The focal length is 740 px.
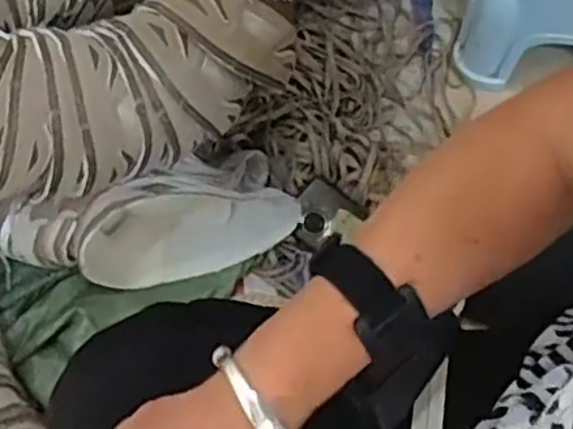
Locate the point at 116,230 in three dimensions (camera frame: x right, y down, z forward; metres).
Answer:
(-0.201, 0.017, 0.883)

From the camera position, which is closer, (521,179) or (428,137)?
(521,179)

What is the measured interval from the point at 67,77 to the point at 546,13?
0.559m

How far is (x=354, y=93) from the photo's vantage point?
37.70 inches

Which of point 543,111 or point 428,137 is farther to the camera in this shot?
point 428,137

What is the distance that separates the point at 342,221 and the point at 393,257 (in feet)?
1.774

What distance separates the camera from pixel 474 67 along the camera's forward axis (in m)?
0.980

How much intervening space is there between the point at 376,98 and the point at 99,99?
1.400ft

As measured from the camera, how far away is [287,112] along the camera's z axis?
0.915 m

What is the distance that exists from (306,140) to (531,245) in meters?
0.561

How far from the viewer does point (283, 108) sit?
0.918 m

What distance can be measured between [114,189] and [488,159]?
509 mm

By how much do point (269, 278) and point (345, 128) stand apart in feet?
0.695

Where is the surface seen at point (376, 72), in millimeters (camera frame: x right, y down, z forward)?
(123, -195, 998)

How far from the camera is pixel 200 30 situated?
0.675 metres

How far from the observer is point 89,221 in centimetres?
78.6

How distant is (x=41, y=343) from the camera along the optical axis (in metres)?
0.833

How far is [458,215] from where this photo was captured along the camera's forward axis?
13.39 inches

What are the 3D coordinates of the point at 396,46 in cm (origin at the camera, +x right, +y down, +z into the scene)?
(15.4, -23.7, 102.1)

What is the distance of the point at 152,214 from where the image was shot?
883 millimetres
